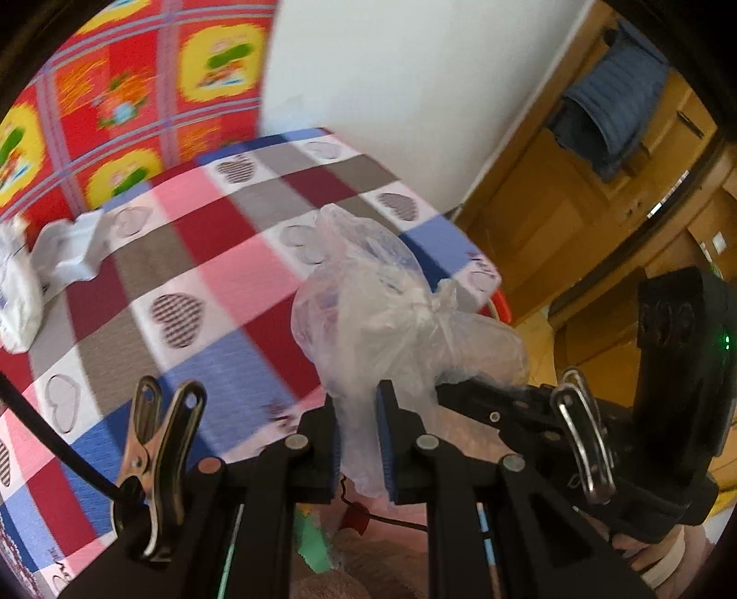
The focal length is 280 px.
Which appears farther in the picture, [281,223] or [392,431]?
[281,223]

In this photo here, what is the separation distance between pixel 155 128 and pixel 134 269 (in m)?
0.180

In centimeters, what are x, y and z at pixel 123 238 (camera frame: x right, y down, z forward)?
(-24.4, -8.0, 21.4)

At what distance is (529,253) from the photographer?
1024 mm

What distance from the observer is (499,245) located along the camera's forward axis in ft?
4.096

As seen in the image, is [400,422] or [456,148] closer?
[400,422]

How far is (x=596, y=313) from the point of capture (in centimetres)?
111.2

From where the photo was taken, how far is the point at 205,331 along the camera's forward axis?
20.0cm

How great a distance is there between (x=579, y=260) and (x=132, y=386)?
1.137 metres

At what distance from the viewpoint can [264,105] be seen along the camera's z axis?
0.305 m

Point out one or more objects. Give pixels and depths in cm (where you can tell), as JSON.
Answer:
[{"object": "white printed bag", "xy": [16, 296]}, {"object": "knotted translucent plastic bag", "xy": [396, 323], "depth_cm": 11.9}]

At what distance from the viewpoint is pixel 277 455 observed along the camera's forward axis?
0.071 metres

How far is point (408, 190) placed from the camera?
0.355 m

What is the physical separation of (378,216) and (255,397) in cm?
23.8

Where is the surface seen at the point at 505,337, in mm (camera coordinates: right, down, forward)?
(70, 11, 120)

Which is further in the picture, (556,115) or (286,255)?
(556,115)

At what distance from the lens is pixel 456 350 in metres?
0.120

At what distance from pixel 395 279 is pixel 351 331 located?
0.032 meters
